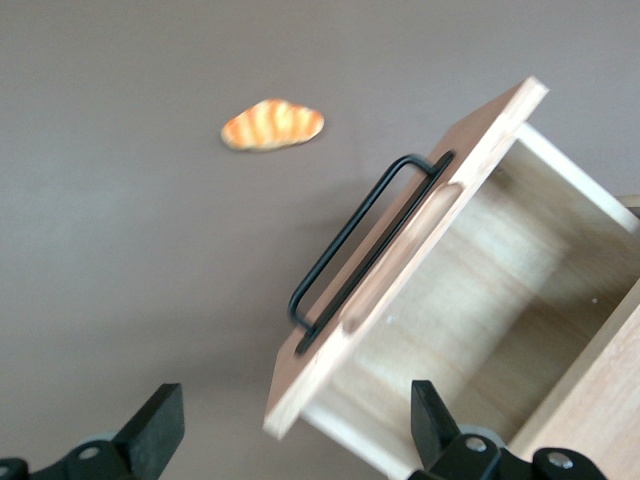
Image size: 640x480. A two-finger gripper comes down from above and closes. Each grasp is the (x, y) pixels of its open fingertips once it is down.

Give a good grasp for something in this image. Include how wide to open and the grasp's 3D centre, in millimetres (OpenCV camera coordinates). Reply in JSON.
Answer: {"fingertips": [[272, 95], [274, 156]], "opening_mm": 81, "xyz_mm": [-67, -163, 529]}

